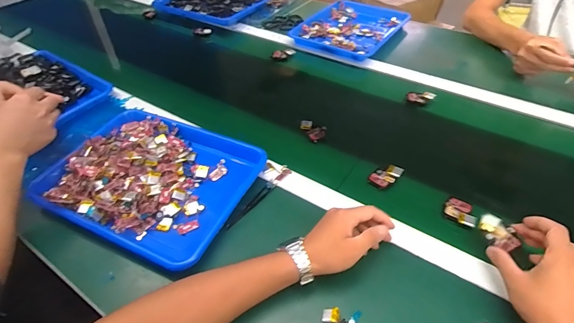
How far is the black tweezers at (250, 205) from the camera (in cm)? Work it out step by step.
Edge pixels: (272, 182), (227, 230)
Real size across the line of sight ~ 10.7 cm
Size in the image = sqrt((272 - 227)**2 + (230 - 182)**2) = 66 px
Focal length ~ 340 px
Distance from the camera = focal length * real size / size in the image = 340 * 10.7 / 66 = 55.1 cm
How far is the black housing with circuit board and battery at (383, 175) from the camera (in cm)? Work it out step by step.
Edge pixels: (374, 186), (395, 165)
Real size across the line of sight ~ 5.2 cm
Size in the image = sqrt((395 - 374)**2 + (186 - 165)**2) = 30 px
Distance from the camera = focal length * real size / size in the image = 340 * 5.2 / 30 = 58.9 cm
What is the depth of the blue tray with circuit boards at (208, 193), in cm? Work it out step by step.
Edge pixels: (52, 164), (211, 243)
Real size across the line of sight ~ 30.6 cm
Size in the image = sqrt((211 - 52)**2 + (243 - 164)**2) = 178 px
Distance from the camera = focal length * real size / size in the image = 340 * 30.6 / 178 = 58.4 cm
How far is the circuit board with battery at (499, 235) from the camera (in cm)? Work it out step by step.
Edge pixels: (480, 216), (519, 246)
Real size across the line of sight ~ 6.5 cm
Size in the image = sqrt((519 - 480)**2 + (246 - 216)**2) = 49 px
Distance from the camera = focal length * real size / size in the image = 340 * 6.5 / 49 = 45.1 cm
